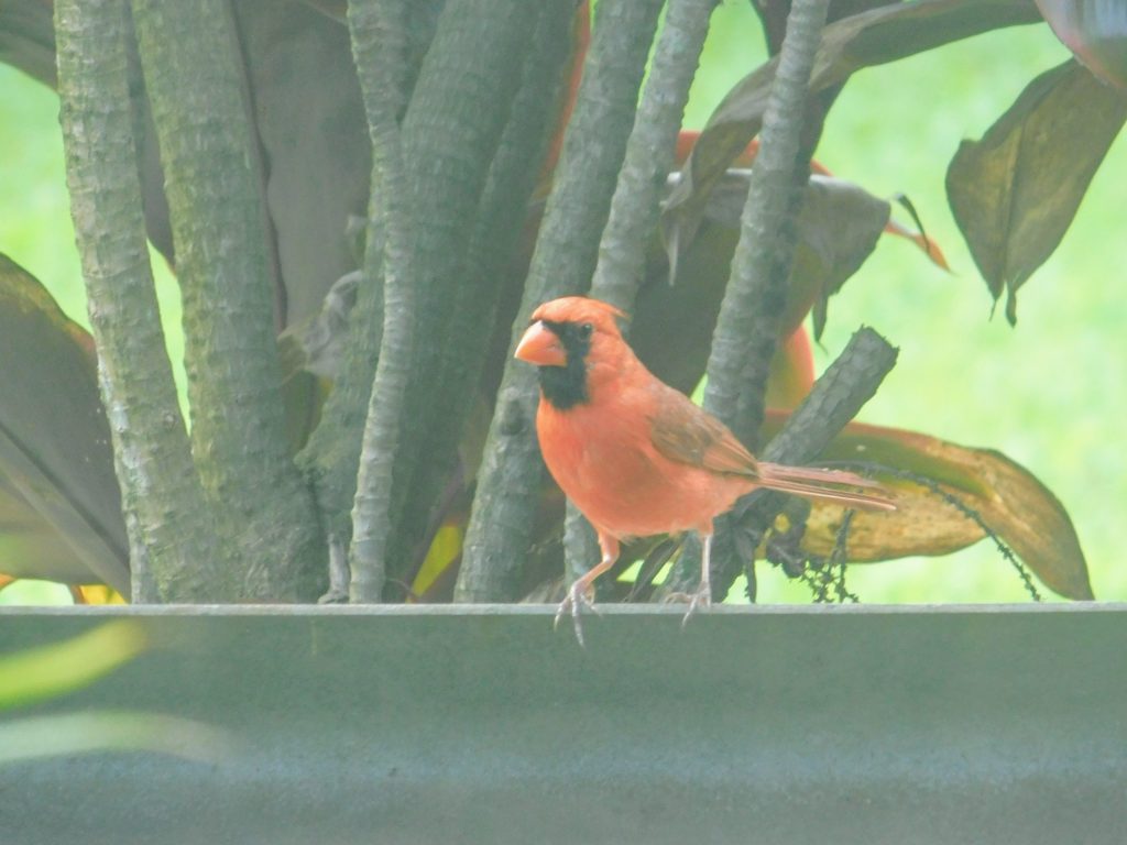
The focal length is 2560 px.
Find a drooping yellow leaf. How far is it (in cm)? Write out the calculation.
Location: (943, 519)
Opposite edges: (765, 431), (1079, 542)
Size in pixels = sqrt((1079 - 765)**2 + (542 - 431)**2) = 333 px
Real size ~ 19.0 cm
Depth = focal length * real size / size in pixels = 2560 * 19.0 / 333 = 146.1 cm
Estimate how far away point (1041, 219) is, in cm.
133.9
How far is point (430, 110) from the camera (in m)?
1.351
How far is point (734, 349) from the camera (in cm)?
126.5
